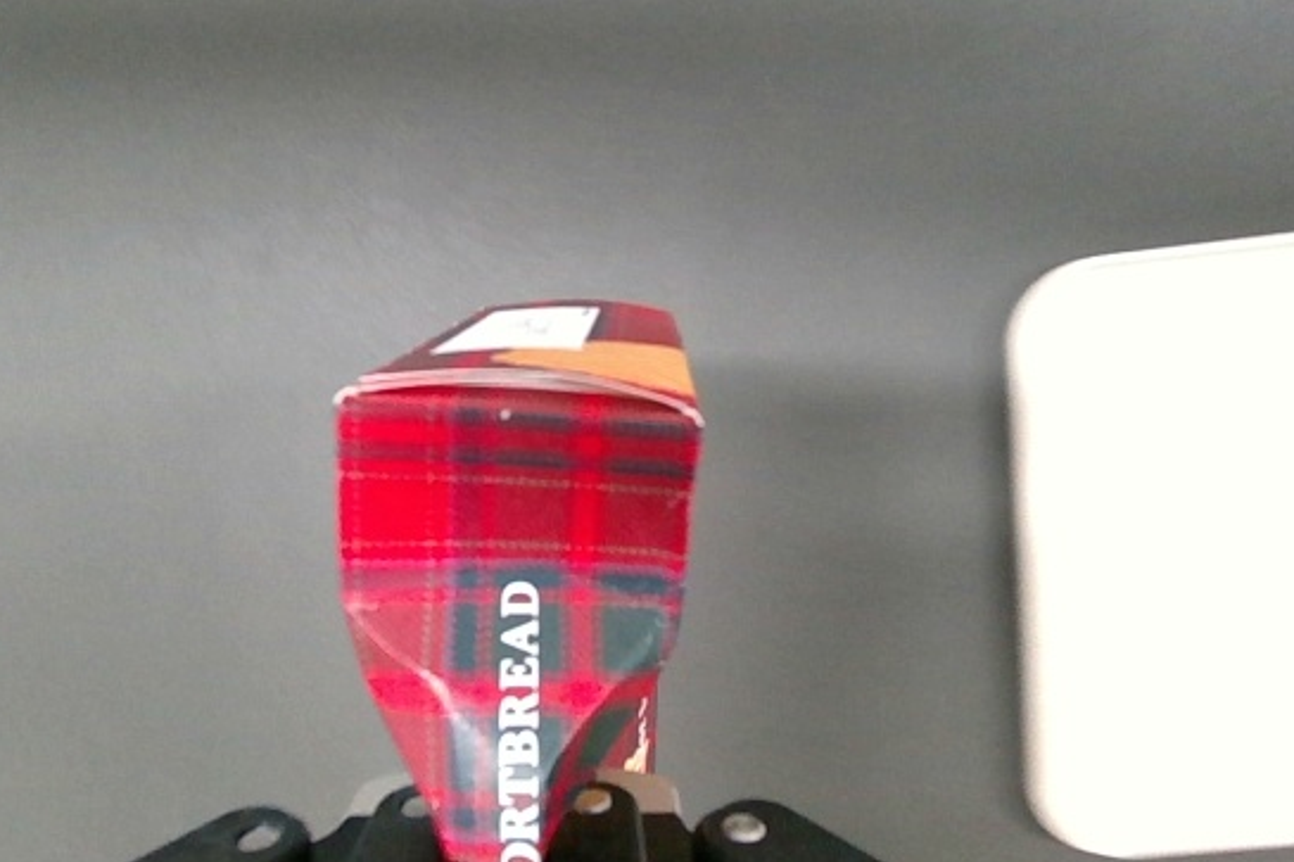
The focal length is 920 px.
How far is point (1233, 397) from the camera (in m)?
0.381
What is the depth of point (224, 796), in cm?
43.2
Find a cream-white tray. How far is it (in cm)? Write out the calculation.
Pixel: (1190, 533)
Endpoints: (1174, 248), (1174, 856)
Size in the image = 856 - 248 = 608 px
Physical size ~ 26.8 cm
Depth = focal length * physical size / size in the image = 920 * 26.8 / 608 = 40.6 cm
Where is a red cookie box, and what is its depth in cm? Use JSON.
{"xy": [521, 554], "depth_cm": 9.9}
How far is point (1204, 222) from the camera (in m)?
0.377
